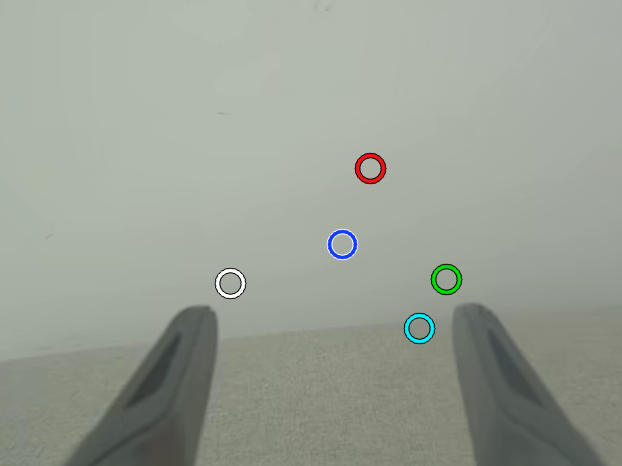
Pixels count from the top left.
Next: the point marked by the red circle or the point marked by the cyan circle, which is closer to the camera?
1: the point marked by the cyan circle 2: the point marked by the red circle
1

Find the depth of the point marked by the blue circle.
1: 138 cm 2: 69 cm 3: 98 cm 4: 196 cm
2

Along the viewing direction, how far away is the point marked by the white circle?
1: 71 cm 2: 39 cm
1

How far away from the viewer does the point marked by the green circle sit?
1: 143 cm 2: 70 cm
2

